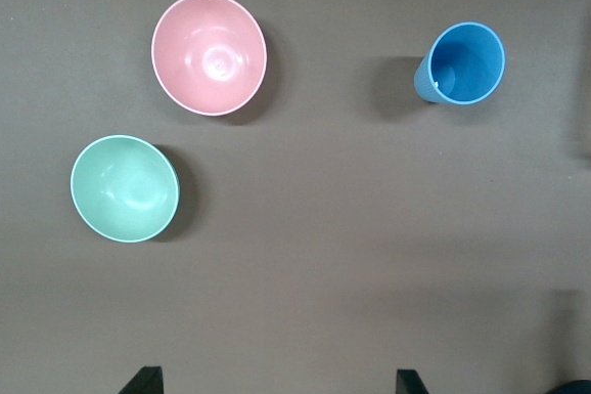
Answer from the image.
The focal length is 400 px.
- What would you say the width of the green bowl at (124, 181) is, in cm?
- 12.9 centimeters
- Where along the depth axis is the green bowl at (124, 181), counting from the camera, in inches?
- 21.1 inches
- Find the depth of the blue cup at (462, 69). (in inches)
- 19.7 inches
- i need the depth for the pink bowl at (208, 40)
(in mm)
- 497 millimeters
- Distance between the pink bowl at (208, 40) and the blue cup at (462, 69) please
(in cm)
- 32.5 centimeters
